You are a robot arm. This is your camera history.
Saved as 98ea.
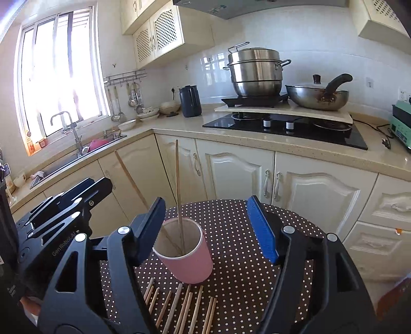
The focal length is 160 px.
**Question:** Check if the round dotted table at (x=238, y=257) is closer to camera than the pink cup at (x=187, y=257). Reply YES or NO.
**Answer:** NO

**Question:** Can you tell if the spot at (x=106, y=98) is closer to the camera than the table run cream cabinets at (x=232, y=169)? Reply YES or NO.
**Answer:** NO

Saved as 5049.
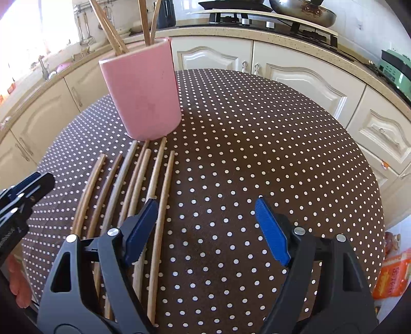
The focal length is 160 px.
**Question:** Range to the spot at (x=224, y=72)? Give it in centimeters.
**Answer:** Around 31.8 cm

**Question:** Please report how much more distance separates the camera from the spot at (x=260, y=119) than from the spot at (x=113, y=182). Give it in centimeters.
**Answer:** Around 5.5 cm

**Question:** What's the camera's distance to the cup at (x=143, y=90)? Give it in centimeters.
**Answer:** Around 14.1 cm

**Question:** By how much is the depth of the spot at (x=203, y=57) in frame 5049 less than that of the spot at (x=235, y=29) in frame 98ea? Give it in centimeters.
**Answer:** 31.2 cm

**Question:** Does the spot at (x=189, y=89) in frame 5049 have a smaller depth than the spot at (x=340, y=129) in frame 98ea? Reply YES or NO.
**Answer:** YES

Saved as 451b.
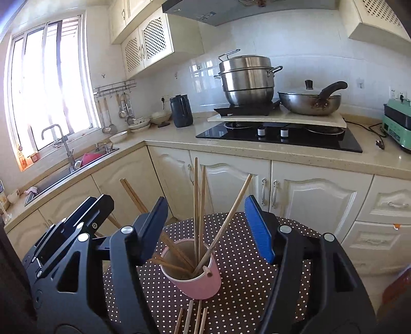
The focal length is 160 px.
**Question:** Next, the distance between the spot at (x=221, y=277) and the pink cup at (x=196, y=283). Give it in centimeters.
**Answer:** Around 11.3 cm

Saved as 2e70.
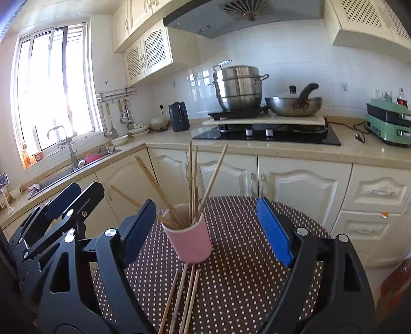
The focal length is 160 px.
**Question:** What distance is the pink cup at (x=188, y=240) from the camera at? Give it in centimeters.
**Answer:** Around 25.7 cm

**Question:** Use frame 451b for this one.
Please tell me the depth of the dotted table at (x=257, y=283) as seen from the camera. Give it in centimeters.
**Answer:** Around 22.1 cm

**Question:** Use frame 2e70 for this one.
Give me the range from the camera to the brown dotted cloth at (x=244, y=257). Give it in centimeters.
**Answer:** Around 28.1 cm

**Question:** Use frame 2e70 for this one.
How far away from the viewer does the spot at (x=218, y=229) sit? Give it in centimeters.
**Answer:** Around 37.1 cm

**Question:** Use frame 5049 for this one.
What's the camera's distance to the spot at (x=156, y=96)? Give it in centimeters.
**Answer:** Around 15.3 cm

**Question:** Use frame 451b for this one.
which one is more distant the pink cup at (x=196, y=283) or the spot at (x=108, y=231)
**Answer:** The spot at (x=108, y=231)

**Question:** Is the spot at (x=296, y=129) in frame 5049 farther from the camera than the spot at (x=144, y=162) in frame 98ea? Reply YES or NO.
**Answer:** NO

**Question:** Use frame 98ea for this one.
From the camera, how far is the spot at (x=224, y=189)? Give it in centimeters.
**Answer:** Around 82.5 cm

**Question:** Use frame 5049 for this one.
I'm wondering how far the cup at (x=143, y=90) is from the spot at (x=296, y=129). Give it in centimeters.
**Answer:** Around 19.7 cm

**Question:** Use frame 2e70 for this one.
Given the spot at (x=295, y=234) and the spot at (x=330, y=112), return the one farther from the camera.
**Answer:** The spot at (x=330, y=112)

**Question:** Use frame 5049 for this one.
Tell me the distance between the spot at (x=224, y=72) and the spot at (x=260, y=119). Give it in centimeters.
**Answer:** Around 17.9 cm

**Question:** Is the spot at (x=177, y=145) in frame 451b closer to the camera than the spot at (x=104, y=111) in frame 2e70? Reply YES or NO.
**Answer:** YES

